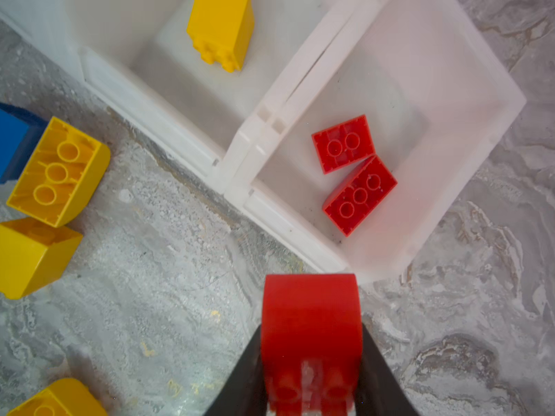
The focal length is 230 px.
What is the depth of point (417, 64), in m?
0.182
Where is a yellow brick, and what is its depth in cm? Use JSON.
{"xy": [220, 28], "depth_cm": 15.6}
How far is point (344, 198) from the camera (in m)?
0.202
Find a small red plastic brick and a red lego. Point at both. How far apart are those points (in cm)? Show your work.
Small red plastic brick: at (342, 143), depth ≈ 19.1 cm
Red lego: at (310, 319), depth ≈ 7.2 cm
Difference across the image ≈ 8.4 cm
Depth difference = 19.1 - 7.2 = 11.9 cm
Distance = √(difference across the image² + depth difference²) = √(8.4² + 11.9²) = 14.6 cm
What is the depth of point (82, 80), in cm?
14.7
